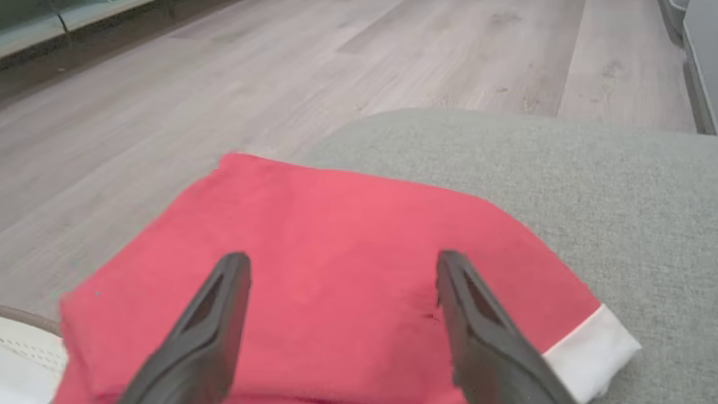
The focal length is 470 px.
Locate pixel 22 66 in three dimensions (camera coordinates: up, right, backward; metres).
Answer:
(0.499, -1.237, -1.674)

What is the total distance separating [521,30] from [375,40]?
19.79 inches

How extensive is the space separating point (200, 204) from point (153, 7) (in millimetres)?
2334

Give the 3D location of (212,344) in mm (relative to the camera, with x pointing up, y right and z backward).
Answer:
(-25, -25, -78)

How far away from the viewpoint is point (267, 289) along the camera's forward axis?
6.31 inches

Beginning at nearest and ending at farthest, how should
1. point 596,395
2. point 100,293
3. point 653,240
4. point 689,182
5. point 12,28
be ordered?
point 596,395 < point 100,293 < point 653,240 < point 689,182 < point 12,28

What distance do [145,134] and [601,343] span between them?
121.3cm

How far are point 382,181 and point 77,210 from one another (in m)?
0.927

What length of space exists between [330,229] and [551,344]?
0.085 meters

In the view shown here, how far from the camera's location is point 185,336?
0.260 feet

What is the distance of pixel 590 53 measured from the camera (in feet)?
4.738

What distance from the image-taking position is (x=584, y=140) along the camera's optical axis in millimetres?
304

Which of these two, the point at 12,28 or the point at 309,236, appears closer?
the point at 309,236

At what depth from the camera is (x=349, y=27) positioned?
1789 millimetres

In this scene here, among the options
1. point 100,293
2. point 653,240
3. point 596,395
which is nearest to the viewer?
point 596,395

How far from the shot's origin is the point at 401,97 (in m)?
1.268

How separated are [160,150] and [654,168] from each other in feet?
3.462

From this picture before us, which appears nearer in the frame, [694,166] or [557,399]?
[557,399]

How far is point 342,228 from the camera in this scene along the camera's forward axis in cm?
17.5

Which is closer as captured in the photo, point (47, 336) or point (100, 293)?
point (100, 293)

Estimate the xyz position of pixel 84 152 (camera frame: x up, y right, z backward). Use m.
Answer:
(0.122, -0.667, -1.115)

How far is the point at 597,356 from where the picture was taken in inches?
6.04

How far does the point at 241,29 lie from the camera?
1853 mm
